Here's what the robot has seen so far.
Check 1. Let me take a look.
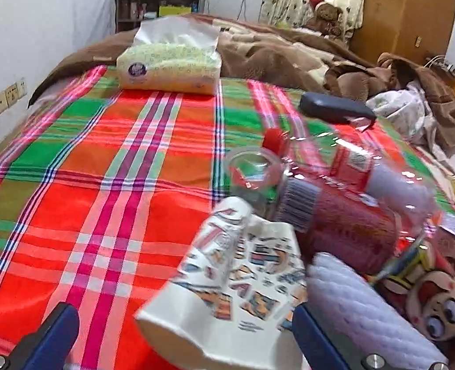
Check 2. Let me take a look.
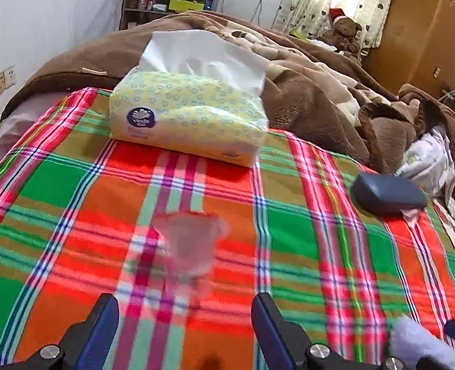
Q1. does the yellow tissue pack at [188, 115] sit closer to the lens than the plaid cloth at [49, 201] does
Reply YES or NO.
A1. NO

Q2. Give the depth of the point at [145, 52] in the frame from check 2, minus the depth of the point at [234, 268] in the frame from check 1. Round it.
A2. 0.10 metres

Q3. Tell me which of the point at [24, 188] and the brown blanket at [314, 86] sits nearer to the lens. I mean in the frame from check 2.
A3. The point at [24, 188]

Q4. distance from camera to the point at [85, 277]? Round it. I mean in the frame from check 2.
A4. 0.13 metres

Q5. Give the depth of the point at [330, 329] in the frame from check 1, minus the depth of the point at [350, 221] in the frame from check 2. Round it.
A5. -0.15 metres

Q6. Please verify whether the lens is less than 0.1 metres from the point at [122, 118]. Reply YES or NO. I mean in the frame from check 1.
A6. NO

